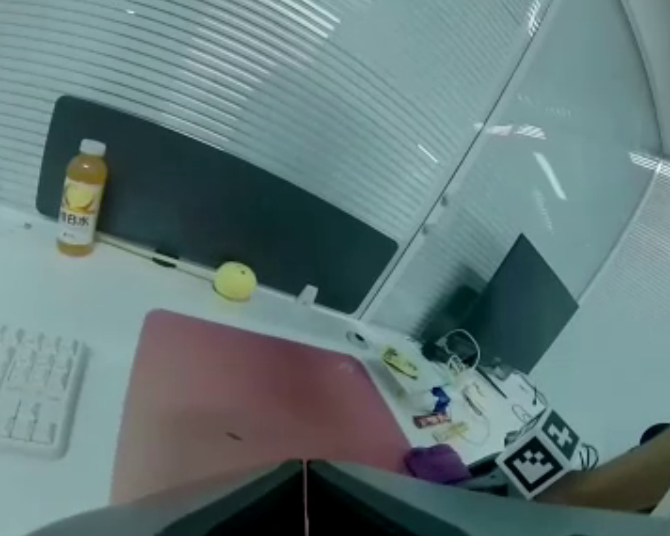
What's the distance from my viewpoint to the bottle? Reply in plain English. The depth is 0.359 m.
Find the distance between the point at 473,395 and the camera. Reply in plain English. Estimated at 0.772 m.
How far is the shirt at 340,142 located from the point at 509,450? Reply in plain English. I can't tell, because I don't see any shirt.
